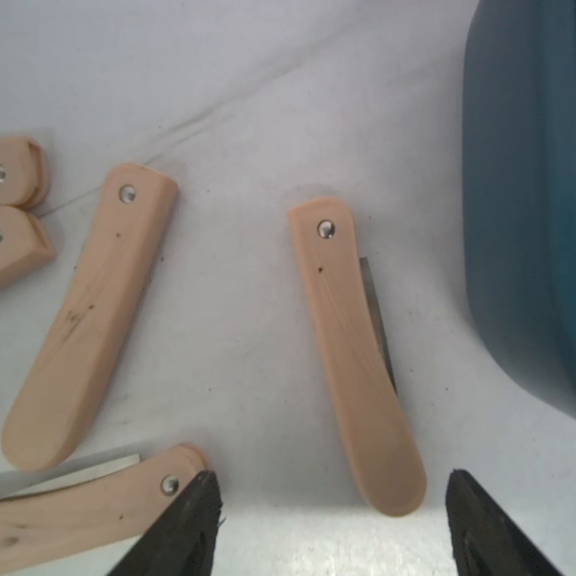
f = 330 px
1. To find the peach-pink knives in a copy of this photo rotated 180 degrees, should you look on the right or left?
right
2. If the peach-pink knives is the target, is a leftward correction in the camera view the wrong move?
no
